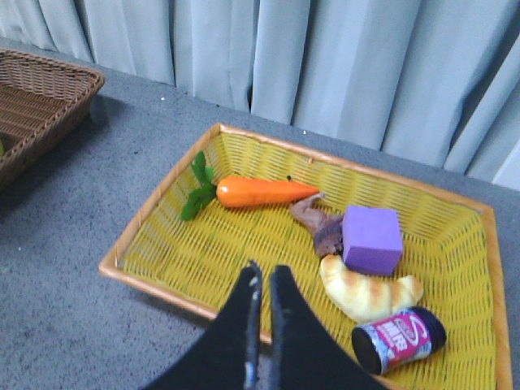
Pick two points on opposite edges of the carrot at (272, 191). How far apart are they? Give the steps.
Physical span ≈ 13.8 cm
Opposite edges: (217, 191), (318, 191)
Span in the image = 318 - 217 = 101 px
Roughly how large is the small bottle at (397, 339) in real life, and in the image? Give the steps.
Physical span ≈ 8.8 cm
Opposite edges: (356, 354), (442, 325)
Span in the image = √((442 - 356)² + (354 - 325)²) = 91 px
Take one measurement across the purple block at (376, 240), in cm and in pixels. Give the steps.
Physical span ≈ 6.6 cm
Opposite edges: (343, 238), (402, 243)
Span in the image = √((402 - 343)² + (243 - 238)²) = 59 px
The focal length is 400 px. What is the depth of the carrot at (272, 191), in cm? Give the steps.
Distance from the camera = focal length · physical span / span in the image = 400 · 13.8 / 101 = 54.7 cm
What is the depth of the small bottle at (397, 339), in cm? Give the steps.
Distance from the camera = focal length · physical span / span in the image = 400 · 8.8 / 91 = 38.7 cm
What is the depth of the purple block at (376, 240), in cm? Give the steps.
Distance from the camera = focal length · physical span / span in the image = 400 · 6.6 / 59 = 44.7 cm
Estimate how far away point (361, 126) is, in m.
0.67
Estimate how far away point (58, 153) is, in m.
0.60
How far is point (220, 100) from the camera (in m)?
0.73
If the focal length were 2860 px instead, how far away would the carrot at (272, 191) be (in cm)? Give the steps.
Distance from the camera = focal length · physical span / span in the image = 2860 · 13.8 / 101 = 390.8 cm
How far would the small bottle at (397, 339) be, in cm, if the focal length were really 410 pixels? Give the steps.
Distance from the camera = focal length · physical span / span in the image = 410 · 8.8 / 91 = 39.6 cm
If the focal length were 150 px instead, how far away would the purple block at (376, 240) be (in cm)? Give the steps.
Distance from the camera = focal length · physical span / span in the image = 150 · 6.6 / 59 = 16.8 cm
